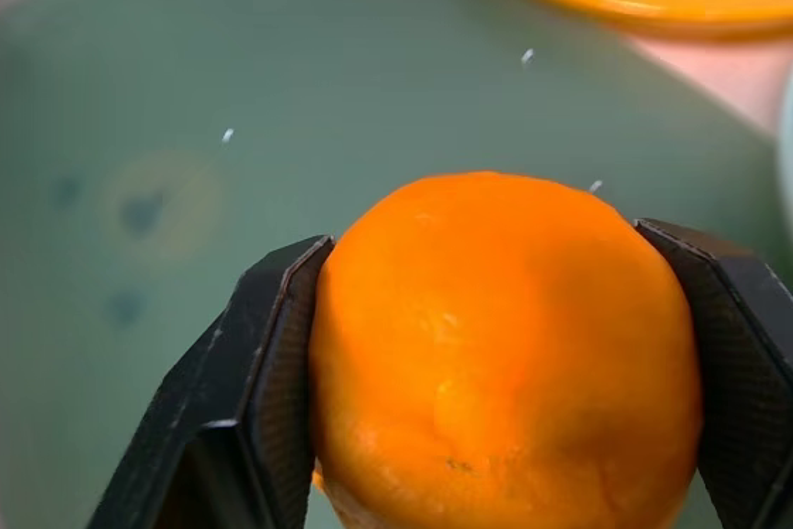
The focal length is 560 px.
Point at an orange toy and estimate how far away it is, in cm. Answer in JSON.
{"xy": [508, 391], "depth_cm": 6.4}
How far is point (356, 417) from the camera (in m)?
0.069
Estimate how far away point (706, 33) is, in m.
0.182
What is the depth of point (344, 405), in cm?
7.0
